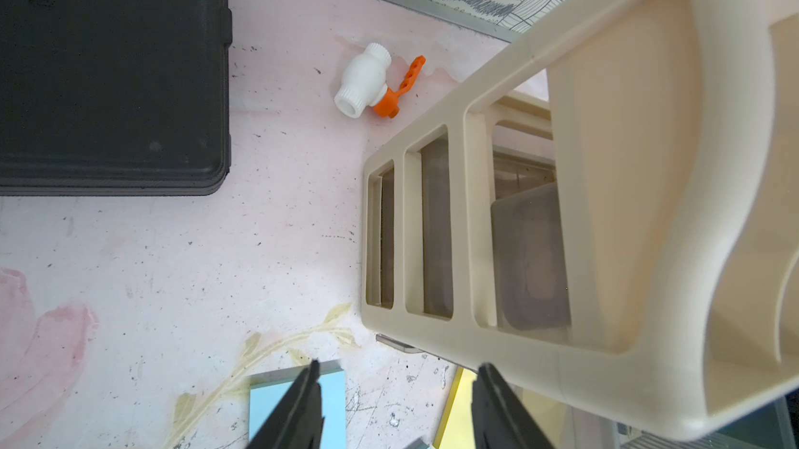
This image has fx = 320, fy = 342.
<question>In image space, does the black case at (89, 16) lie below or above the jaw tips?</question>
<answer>above</answer>
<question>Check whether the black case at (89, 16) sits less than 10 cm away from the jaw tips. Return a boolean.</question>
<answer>false</answer>
